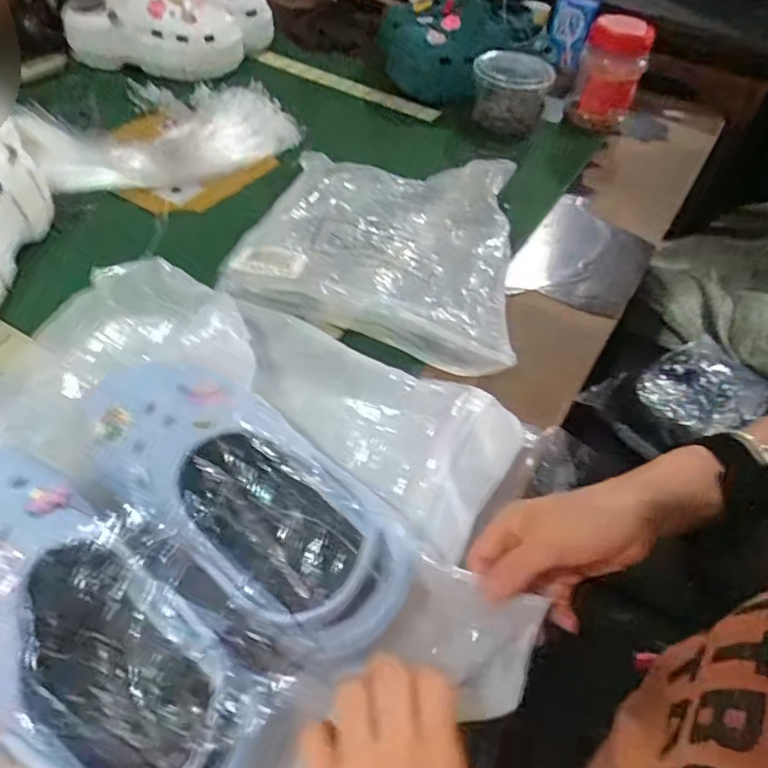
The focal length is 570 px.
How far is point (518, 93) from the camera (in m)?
0.802
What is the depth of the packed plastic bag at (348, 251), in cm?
58.4
